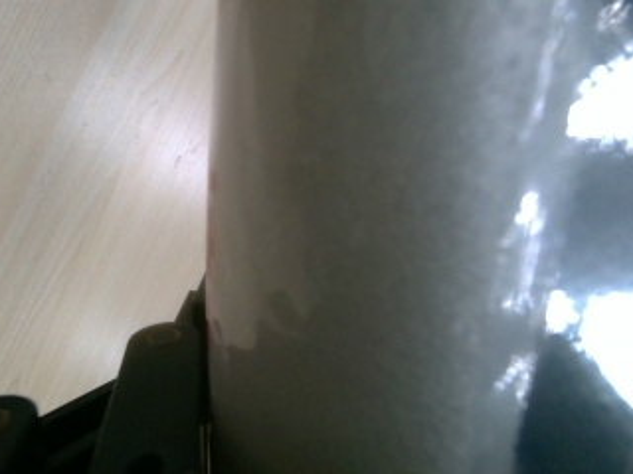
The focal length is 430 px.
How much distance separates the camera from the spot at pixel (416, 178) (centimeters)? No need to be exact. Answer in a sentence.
From where the picture was taken, the spot at pixel (416, 178) is about 5 centimeters away.

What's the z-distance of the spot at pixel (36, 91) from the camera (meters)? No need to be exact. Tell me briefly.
The spot at pixel (36, 91) sits 0.19 meters from the camera.

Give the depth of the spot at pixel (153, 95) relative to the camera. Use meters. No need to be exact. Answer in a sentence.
Seen from the camera, the spot at pixel (153, 95) lies at a depth of 0.27 meters.

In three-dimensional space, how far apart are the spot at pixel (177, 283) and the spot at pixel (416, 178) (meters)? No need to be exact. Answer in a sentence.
The spot at pixel (177, 283) and the spot at pixel (416, 178) sit about 0.43 meters from each other.

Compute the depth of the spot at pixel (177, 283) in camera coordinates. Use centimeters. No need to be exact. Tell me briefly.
The spot at pixel (177, 283) sits 45 centimeters from the camera.

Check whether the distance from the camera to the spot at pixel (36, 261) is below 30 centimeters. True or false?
True.

